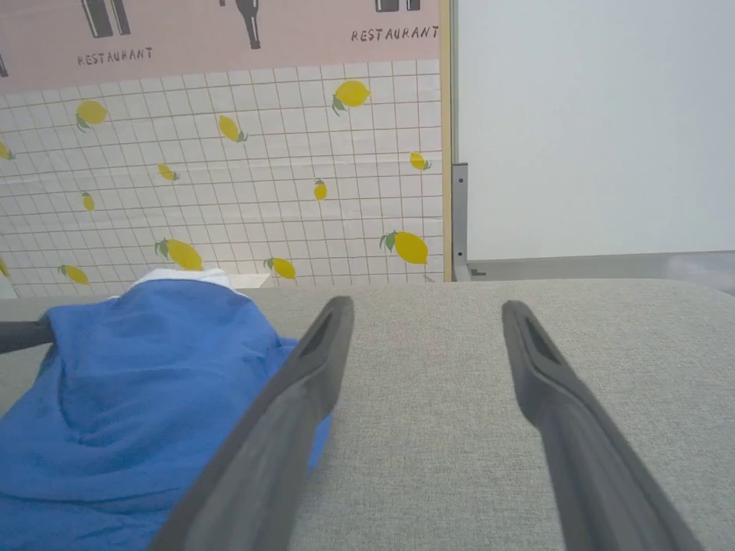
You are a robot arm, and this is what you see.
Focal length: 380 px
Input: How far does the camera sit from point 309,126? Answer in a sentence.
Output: Seen from the camera, point 309,126 lies at a depth of 841 mm.
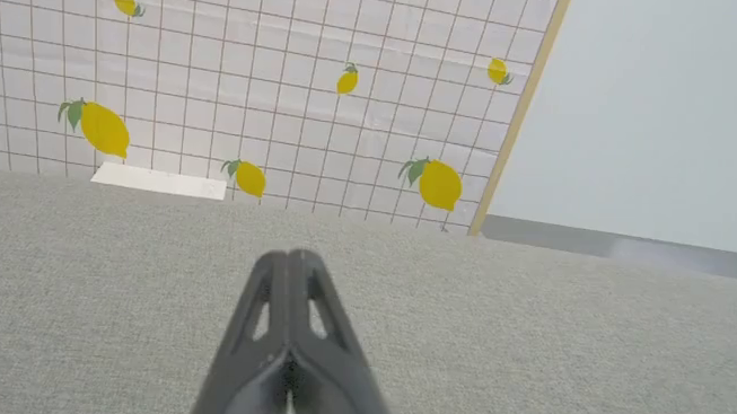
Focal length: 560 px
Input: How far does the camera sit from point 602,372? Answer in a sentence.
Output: Seen from the camera, point 602,372 lies at a depth of 354 mm.
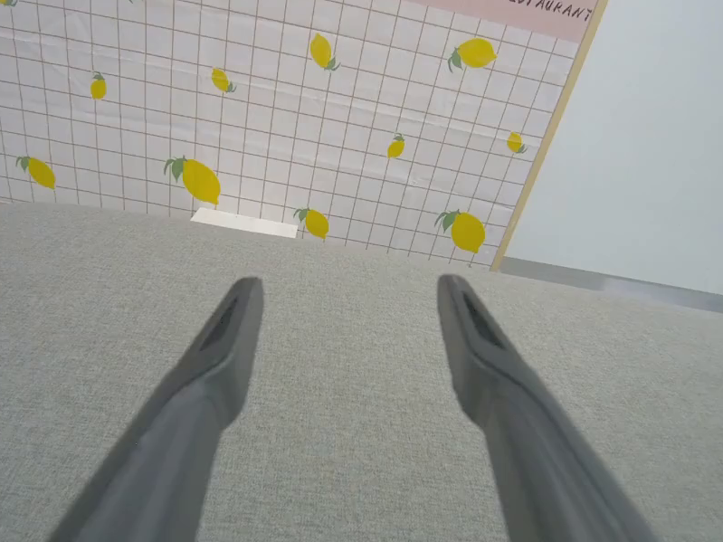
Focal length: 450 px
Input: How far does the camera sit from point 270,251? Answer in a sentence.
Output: Seen from the camera, point 270,251 lies at a depth of 416 mm.
